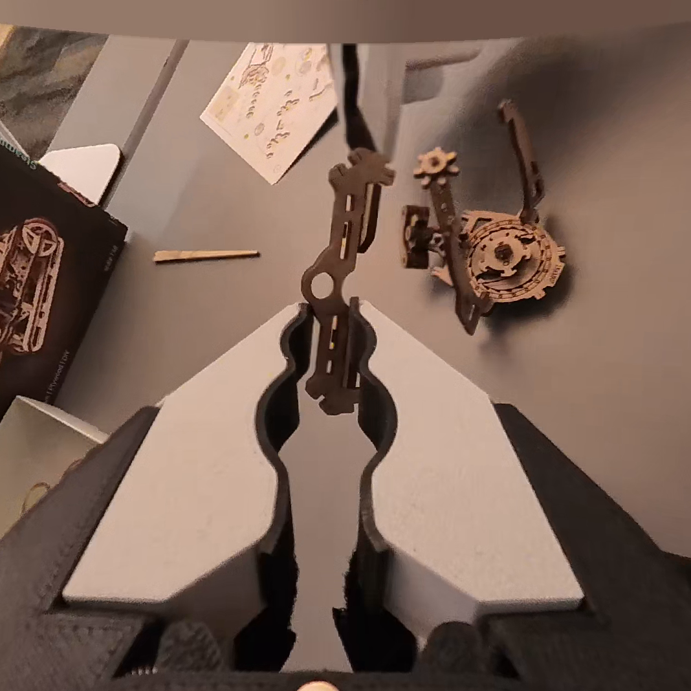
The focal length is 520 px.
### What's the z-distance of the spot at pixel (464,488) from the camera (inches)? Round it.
3 in

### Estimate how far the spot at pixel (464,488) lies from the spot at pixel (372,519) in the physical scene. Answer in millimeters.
15 mm

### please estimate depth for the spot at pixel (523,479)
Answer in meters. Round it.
0.08 m

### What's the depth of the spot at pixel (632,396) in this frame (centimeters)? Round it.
21 cm

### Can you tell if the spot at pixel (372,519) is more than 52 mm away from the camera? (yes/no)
Yes

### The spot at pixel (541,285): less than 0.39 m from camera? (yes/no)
Yes

